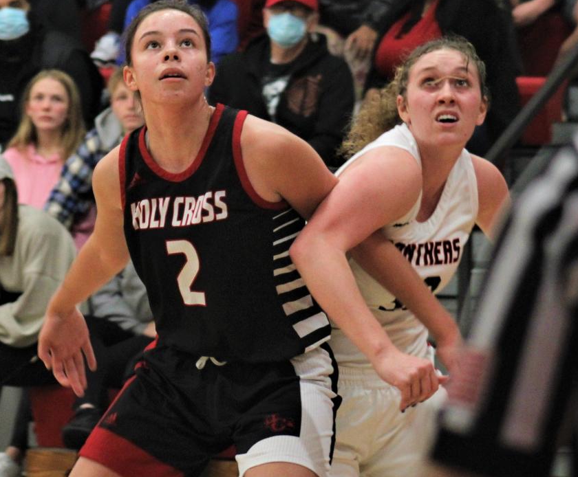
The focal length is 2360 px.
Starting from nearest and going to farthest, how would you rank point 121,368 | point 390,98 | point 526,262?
point 526,262 < point 390,98 < point 121,368

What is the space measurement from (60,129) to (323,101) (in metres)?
1.57

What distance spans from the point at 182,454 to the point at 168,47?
1.04 m

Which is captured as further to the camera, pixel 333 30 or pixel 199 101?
pixel 333 30

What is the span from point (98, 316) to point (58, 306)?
14.9 feet

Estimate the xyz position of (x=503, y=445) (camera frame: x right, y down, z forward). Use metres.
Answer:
(0.21, 0.20, 2.27)

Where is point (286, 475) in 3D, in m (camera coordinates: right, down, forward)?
(-0.01, 0.55, 5.44)

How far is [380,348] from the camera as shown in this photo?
205 inches

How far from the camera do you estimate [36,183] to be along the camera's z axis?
12434 millimetres

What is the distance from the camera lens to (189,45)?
6115 millimetres

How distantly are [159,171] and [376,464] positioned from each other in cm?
112

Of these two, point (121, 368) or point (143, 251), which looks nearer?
point (143, 251)

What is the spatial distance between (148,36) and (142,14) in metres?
0.15

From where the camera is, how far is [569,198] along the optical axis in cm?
222

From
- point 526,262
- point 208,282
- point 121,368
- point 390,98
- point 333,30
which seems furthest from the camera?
point 333,30

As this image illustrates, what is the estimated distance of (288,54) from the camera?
40.5ft

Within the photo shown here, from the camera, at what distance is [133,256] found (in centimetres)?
620

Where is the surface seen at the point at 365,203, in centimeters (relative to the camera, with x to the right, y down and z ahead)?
(19, -8, 576)

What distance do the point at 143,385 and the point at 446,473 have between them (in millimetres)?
3748

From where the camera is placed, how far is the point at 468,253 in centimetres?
997

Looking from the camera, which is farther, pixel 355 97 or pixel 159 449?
pixel 355 97

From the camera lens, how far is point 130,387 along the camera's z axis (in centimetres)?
607

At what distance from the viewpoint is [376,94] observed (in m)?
7.13
